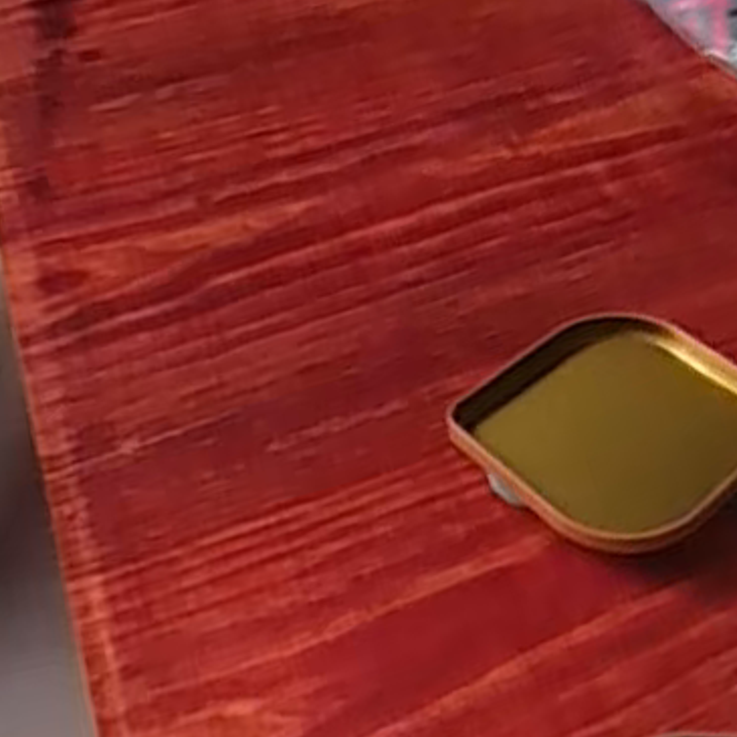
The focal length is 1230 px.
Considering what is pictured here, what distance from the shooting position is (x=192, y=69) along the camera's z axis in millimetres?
612

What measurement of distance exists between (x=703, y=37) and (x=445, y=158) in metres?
0.161

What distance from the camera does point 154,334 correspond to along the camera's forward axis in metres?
0.519

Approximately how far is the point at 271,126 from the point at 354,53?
0.223 ft

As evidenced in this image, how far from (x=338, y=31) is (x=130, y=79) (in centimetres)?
11.0

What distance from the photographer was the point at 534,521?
46.7 cm

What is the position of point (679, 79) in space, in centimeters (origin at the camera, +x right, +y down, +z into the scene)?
(16.2, -15.0, 61.9)

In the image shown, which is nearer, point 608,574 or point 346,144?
point 608,574

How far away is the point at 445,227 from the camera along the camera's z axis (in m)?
0.556

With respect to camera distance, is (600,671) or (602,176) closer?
(600,671)

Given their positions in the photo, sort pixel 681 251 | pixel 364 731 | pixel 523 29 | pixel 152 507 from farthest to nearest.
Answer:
pixel 523 29
pixel 681 251
pixel 152 507
pixel 364 731

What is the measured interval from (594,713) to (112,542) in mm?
179

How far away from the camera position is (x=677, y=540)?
442mm

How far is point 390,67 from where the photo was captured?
61.7 cm

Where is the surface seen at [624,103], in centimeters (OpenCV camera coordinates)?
(13.0, -13.4, 60.7)

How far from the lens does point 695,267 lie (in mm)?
542

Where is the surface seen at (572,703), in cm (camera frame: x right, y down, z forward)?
(6.9, 11.1, 42.9)

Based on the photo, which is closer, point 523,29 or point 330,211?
point 330,211

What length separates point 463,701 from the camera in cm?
43.0

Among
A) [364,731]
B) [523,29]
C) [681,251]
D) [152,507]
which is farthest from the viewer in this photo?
[523,29]

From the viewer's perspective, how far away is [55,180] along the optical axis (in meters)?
0.575

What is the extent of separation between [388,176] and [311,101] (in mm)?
65

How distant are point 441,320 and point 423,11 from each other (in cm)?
21.2
